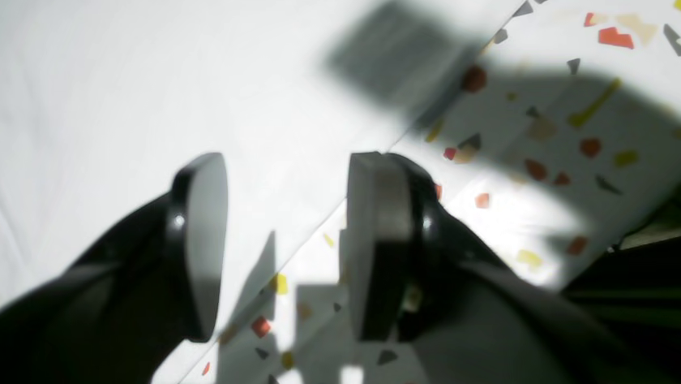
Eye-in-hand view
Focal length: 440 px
Operator: what depth is the speckled tabletop at <624, 66> at
Robot: 8.2 inches
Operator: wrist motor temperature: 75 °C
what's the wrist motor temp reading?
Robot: The wrist motor temperature reads 75 °C.
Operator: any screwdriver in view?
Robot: No, there's no screwdriver in view.
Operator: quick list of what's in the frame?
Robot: Two dark gripper fingers, a plain white area, a white surface with colored specks, and something dark at the right edge.
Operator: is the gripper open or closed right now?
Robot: Open
